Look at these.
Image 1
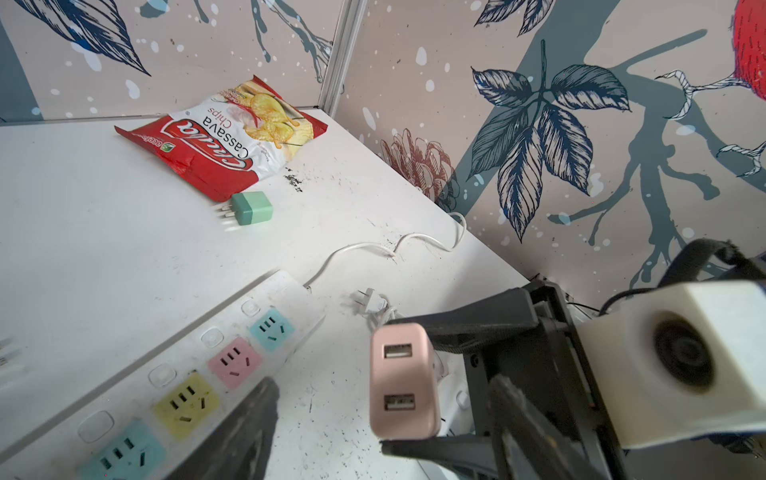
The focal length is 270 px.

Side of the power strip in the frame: left.
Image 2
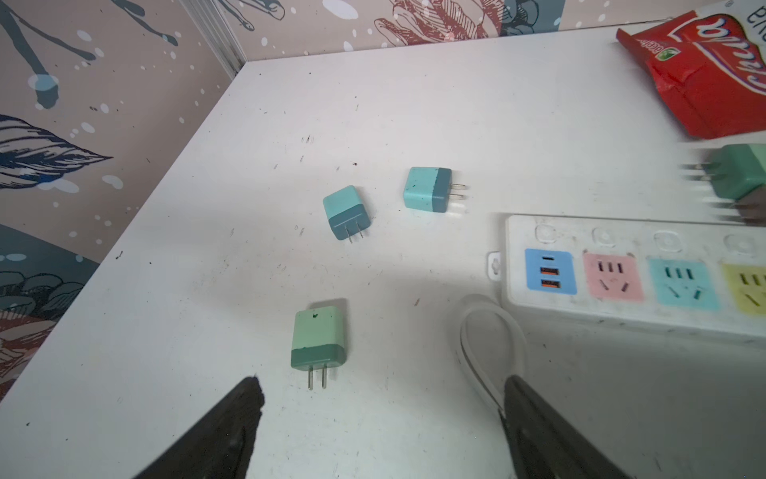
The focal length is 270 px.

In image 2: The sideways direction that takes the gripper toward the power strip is right.
